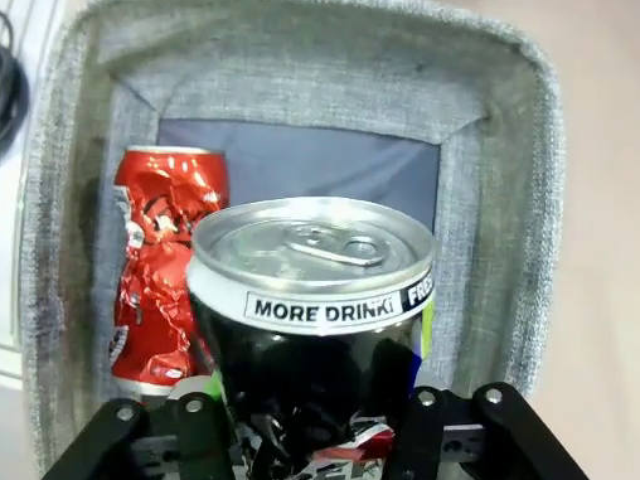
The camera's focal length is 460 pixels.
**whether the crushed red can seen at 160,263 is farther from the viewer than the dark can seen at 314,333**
yes

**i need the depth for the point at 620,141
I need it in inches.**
about 10.9 inches

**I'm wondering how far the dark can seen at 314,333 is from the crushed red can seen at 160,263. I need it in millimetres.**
about 131 millimetres

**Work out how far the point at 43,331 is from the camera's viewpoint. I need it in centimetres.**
about 17.0 centimetres

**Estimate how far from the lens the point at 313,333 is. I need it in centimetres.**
about 9.6 centimetres

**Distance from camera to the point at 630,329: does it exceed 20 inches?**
no

